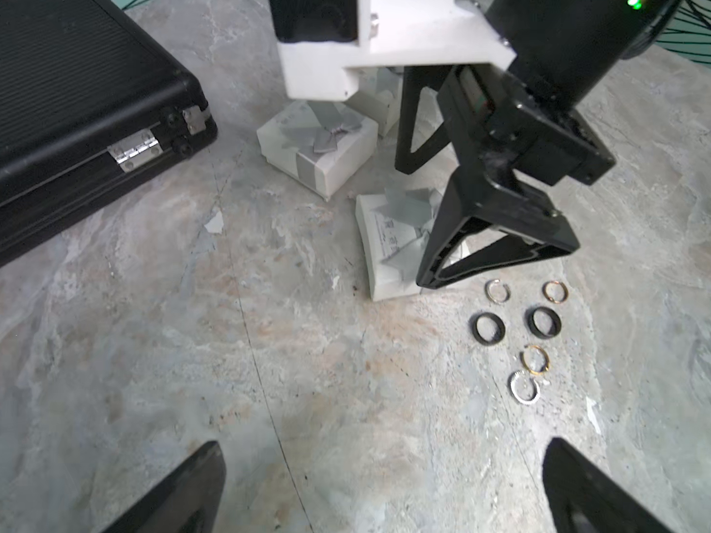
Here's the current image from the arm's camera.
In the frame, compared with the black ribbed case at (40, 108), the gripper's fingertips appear lower.
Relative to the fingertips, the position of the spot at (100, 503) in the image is lower.
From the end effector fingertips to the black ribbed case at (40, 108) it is 321 mm.
